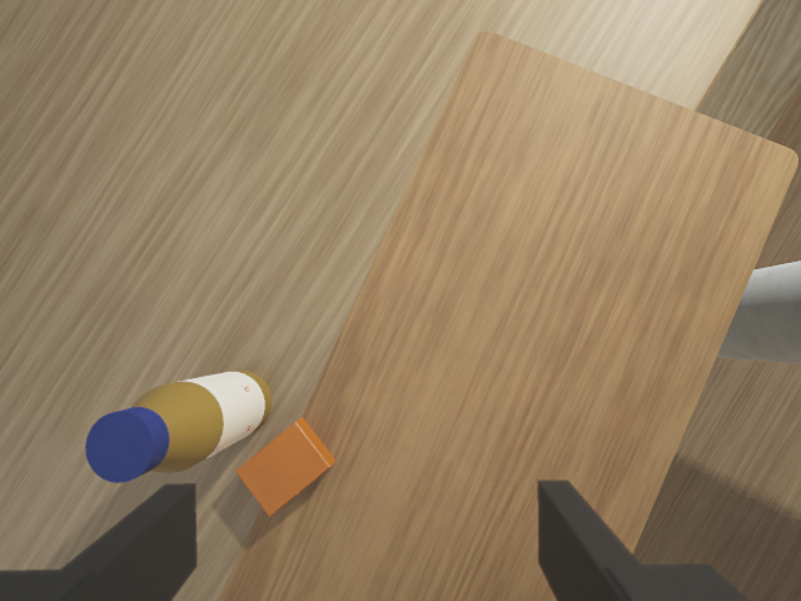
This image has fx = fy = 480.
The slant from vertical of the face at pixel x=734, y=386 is 0°.
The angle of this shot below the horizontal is 85°.
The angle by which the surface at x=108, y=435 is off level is 0°.
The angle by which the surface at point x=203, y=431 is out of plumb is 20°.
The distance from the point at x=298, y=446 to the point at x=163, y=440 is 4 inches.
